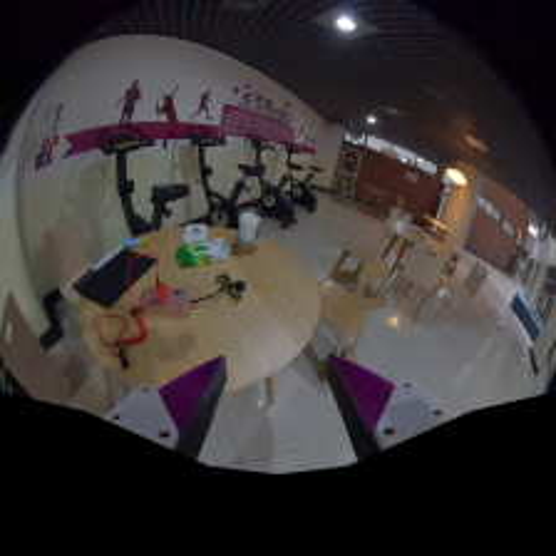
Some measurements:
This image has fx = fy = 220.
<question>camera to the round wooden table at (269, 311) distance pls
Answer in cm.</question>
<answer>65.0 centimetres</answer>
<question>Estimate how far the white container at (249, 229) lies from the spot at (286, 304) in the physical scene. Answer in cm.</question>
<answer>37.9 centimetres</answer>
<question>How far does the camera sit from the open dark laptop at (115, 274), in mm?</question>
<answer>621 millimetres</answer>
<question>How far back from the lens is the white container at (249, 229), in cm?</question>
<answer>89.3 centimetres</answer>
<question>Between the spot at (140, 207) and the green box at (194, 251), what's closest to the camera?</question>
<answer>the green box at (194, 251)</answer>
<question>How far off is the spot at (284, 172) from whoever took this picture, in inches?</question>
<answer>187.7 inches</answer>
